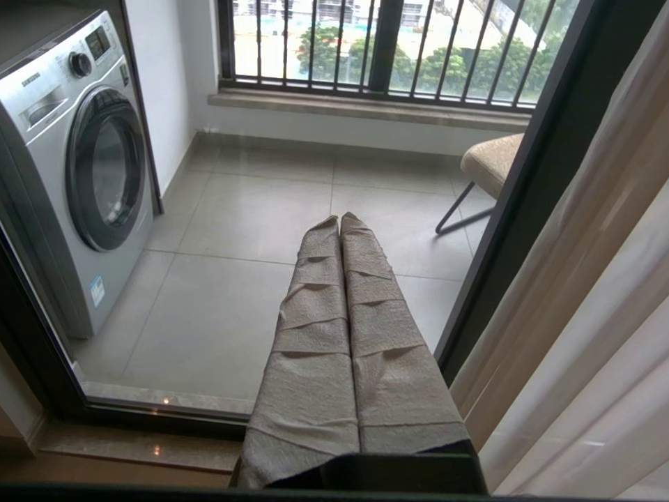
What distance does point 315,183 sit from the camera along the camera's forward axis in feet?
6.67

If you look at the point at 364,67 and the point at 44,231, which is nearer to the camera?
the point at 44,231

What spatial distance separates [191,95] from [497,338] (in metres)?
1.88

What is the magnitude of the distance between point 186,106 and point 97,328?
1.11 m

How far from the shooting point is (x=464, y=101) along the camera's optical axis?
2206 mm

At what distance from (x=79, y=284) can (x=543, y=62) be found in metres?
2.08

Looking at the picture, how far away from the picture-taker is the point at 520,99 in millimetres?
2201

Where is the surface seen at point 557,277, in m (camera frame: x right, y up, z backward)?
(0.247, -0.030, -0.514)

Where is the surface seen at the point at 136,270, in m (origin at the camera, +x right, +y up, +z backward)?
(-0.709, -0.074, -1.573)

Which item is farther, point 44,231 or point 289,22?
point 289,22

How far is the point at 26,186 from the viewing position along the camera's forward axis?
969mm

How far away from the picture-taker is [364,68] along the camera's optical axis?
6.937 feet

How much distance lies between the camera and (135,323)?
4.672ft

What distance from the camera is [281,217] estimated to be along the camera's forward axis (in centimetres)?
185.9

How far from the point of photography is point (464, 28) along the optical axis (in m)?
1.99

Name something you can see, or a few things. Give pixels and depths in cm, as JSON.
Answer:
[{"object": "stone sill", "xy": [132, 446], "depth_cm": 111.0}, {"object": "washing machine", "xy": [62, 175], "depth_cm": 104.1}]

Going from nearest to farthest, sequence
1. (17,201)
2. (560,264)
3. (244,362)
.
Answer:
(560,264), (17,201), (244,362)

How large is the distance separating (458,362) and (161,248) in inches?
46.86
